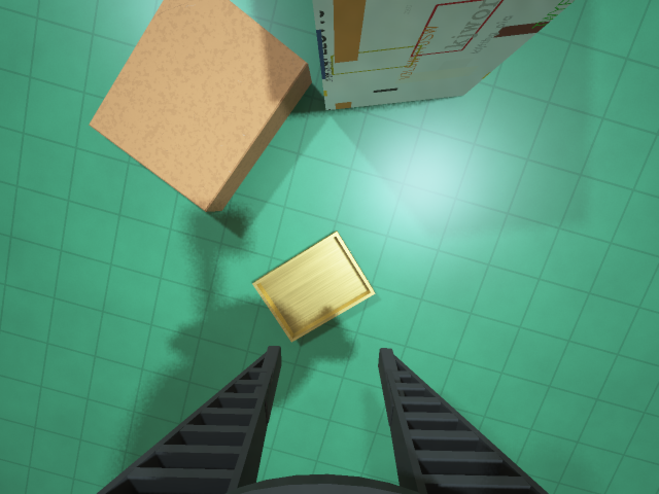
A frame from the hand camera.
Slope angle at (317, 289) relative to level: 0°
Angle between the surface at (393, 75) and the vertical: 0°
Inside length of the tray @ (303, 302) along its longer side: 7cm
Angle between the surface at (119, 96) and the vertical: 90°
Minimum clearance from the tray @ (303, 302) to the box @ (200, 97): 5cm
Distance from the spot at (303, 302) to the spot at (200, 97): 15cm
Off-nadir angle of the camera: 8°
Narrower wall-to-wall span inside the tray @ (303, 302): 5cm
